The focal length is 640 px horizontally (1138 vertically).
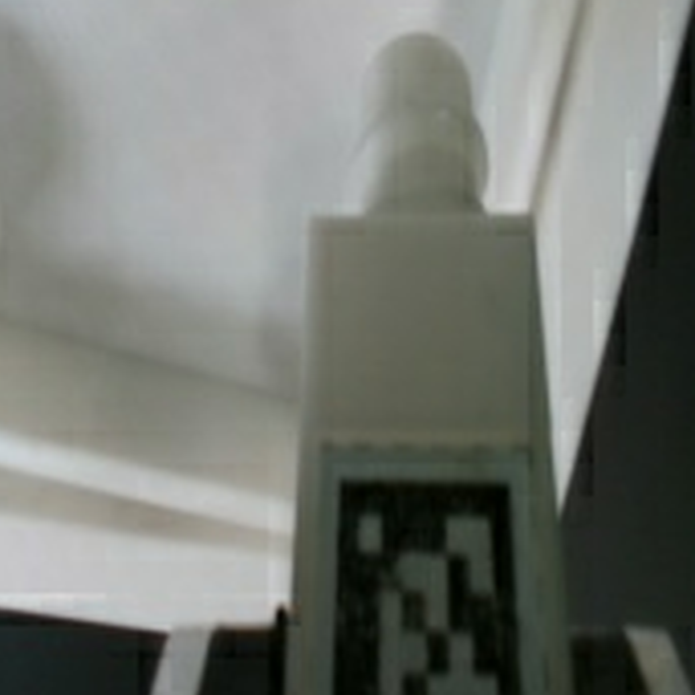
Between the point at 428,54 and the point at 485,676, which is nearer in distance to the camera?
the point at 485,676

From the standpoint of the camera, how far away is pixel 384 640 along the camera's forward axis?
0.069 meters

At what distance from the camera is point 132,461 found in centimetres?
16.5

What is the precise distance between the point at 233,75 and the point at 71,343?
0.063 metres

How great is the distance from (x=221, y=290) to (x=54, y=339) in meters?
0.044

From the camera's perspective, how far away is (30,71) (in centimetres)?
15.6

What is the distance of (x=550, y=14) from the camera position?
133mm

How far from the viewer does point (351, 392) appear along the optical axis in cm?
7.6

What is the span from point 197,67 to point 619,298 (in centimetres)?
12.3

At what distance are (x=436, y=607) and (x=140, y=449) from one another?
0.381 ft

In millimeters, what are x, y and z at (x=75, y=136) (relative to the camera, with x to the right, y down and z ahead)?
(-67, -30, 162)

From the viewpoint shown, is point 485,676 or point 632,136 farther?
point 632,136

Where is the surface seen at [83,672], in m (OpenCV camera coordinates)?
(-0.091, 0.063, 0.227)

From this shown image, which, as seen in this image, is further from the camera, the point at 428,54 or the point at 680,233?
the point at 680,233

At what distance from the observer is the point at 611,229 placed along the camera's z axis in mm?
145

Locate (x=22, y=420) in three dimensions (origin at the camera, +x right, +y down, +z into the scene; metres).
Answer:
(-0.080, 0.010, 0.162)

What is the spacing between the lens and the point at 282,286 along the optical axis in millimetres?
178

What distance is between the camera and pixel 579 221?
0.475 feet

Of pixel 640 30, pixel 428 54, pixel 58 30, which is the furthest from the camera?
pixel 58 30

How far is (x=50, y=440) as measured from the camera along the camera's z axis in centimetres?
16.2

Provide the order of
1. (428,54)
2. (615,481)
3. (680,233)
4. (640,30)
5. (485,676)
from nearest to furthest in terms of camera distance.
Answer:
(485,676), (428,54), (640,30), (680,233), (615,481)

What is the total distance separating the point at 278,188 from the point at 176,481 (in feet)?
0.163

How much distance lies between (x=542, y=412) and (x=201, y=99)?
111 millimetres
